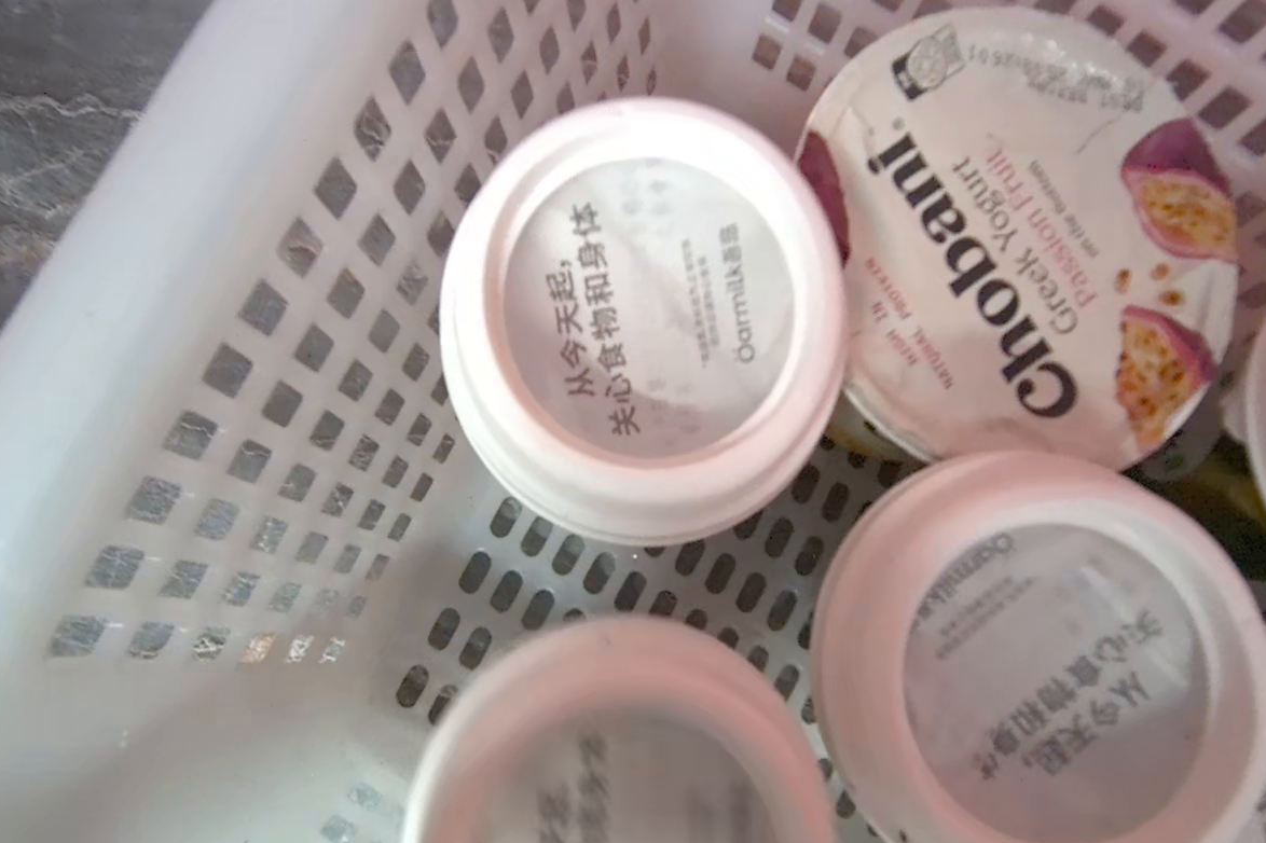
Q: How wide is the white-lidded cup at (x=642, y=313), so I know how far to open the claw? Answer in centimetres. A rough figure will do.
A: 7 centimetres
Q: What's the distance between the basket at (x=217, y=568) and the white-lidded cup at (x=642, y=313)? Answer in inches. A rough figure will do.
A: ~3 inches
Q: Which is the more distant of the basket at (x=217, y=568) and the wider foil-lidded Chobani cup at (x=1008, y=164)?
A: The wider foil-lidded Chobani cup lies farther out.
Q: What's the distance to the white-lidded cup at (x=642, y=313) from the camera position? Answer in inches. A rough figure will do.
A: About 5 inches.
